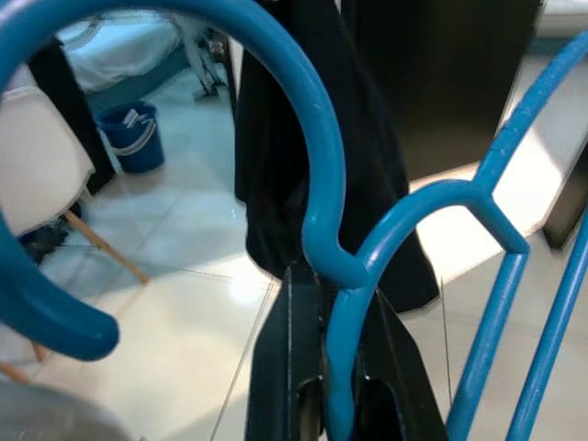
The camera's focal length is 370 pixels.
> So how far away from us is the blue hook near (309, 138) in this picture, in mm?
64 mm
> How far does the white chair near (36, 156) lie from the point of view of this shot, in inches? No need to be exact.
33 in
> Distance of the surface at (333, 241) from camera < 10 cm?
yes
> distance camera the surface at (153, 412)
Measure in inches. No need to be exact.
33 in
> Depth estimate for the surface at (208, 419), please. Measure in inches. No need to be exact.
33 in
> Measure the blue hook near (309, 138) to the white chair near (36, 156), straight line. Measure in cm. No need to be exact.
99 cm
